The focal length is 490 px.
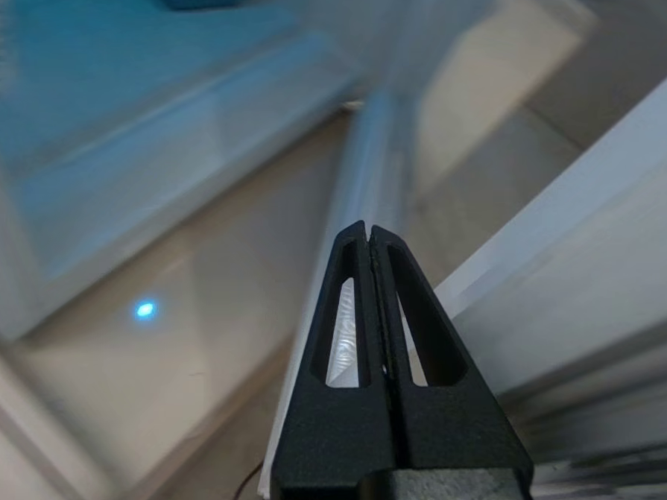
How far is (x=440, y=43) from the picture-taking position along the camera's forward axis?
1.304 feet

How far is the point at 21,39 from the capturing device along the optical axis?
0.343 metres

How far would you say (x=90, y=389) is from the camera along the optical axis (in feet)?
0.954

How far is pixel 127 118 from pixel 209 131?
0.187 feet

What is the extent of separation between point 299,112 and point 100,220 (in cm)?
18.2

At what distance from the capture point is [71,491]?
24.3cm

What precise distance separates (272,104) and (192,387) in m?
0.227

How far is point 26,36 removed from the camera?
34.6 centimetres

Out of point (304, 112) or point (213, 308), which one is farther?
point (304, 112)

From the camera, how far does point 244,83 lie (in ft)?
1.297

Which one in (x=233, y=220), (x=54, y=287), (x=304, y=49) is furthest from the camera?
(x=304, y=49)

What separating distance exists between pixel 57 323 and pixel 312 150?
0.253 metres

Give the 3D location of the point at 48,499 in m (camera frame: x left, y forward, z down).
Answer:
(0.145, 0.240, 0.127)

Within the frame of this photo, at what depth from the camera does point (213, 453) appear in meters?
0.305

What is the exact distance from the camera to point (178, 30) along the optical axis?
40.0 centimetres

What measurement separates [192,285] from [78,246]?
8.4 centimetres

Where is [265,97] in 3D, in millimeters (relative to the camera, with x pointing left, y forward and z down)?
(56, 395, -123)

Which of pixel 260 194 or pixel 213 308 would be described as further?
pixel 260 194

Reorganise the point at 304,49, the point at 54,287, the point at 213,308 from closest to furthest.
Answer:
the point at 54,287 < the point at 213,308 < the point at 304,49

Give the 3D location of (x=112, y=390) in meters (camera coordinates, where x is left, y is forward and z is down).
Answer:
(0.137, 0.295, 0.087)

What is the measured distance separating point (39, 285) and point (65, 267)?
0.67 inches

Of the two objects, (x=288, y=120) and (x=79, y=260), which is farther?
(x=288, y=120)

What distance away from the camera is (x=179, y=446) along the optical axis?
0.292 meters
